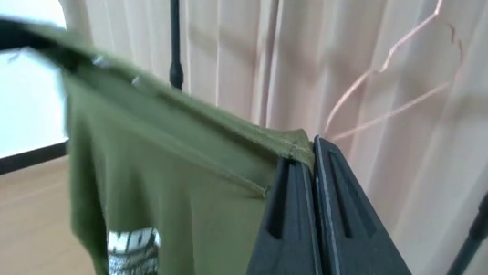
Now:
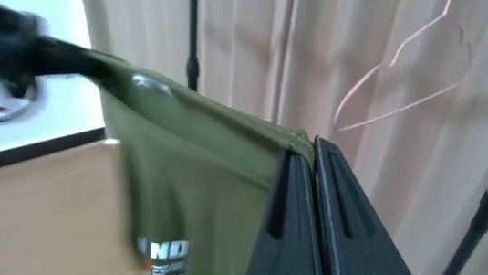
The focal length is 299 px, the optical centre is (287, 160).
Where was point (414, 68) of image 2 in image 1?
[405, 68]
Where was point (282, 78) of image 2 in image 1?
[270, 81]
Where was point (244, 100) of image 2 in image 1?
[231, 106]
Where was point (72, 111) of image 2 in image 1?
[55, 121]
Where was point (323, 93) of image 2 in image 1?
[312, 96]
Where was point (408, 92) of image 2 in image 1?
[399, 92]
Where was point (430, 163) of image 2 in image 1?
[424, 164]
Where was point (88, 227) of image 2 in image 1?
[75, 242]
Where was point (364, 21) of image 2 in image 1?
[352, 21]
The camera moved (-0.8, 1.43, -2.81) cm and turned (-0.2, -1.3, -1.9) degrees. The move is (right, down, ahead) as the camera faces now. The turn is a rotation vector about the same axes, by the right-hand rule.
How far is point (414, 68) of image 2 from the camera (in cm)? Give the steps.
In image 1: (405, 68)
Lens distortion: small
With the camera's turn undone = (405, 68) rotated by (0.2, 1.3, 1.9) degrees = (416, 70)
Parallax in x = 416 - 414 = 2 px, too small to triangulate
Depth by eye ≈ 71.1 cm
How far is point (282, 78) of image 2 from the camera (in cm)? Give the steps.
In image 1: (270, 81)
Lens distortion: small
With the camera's turn undone = (270, 81) rotated by (0.2, 1.3, 1.9) degrees = (279, 80)
Parallax in x = 279 - 282 = -3 px, too small to triangulate
Depth by eye ≈ 91.6 cm
